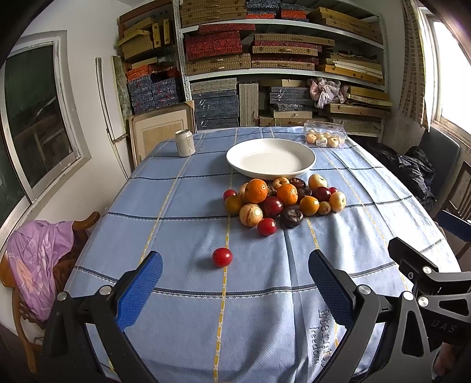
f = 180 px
(1) Seen from the camera, does the blue checked cloth at (275, 330) appear closer or farther than the white plate at (265, 158)?
Solution: closer
(2) Relative to the stray red tomato at (221, 255), how far left/right, up/down and forward/back is the blue checked cloth at (275, 330), using the camera's directions? Measure in cm. Use signs: + is left and up and forward.
Solution: (-7.3, -8.2, -8.0)
(3) Does the stray red tomato at (221, 255) span less than 2 centimeters in width? (yes/no)
Solution: no
(4) With the stray red tomato at (221, 255) as the reference, is the white plate at (265, 158) down or up on screen?
Solution: up
